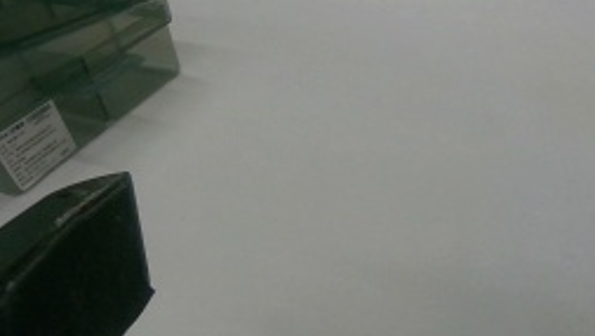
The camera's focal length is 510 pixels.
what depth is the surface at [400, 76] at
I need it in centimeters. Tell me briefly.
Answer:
Looks like 29.7 cm.
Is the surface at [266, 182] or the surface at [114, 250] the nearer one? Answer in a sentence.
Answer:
The surface at [114, 250] is closest.
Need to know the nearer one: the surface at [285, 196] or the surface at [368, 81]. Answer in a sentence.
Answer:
The surface at [285, 196] is closer.
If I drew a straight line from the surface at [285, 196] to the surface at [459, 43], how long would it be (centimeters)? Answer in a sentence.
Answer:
My estimate is 16.7 cm.
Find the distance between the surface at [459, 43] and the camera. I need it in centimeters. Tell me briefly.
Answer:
Close to 31.8 cm.
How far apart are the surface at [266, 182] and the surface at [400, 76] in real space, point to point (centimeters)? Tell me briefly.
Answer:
Roughly 11.2 cm in a straight line.
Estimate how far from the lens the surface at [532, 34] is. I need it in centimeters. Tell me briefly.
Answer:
Roughly 31.6 cm from the viewpoint.
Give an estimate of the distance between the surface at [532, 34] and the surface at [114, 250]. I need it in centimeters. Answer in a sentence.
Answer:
That's roughly 31.0 cm.
